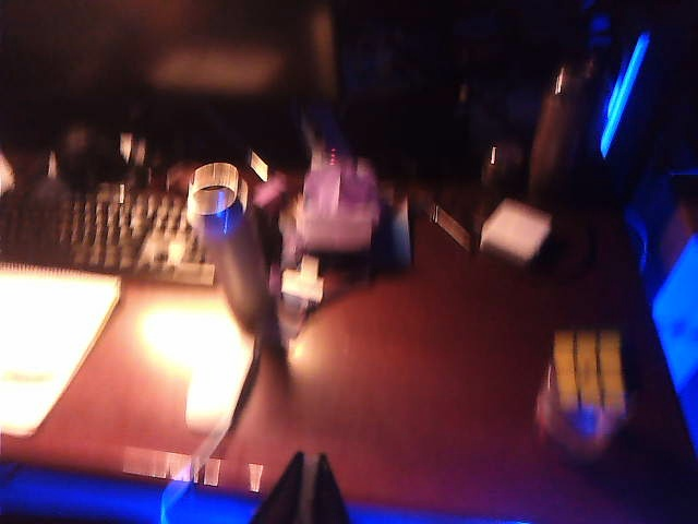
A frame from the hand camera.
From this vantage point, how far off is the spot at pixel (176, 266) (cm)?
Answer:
71.1
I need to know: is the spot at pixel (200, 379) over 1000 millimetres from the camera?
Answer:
No
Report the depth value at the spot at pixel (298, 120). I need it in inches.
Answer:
34.0
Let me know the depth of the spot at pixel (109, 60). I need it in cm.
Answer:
79.4
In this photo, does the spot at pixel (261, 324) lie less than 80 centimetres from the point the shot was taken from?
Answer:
Yes
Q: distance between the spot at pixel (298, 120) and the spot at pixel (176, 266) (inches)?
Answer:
13.2
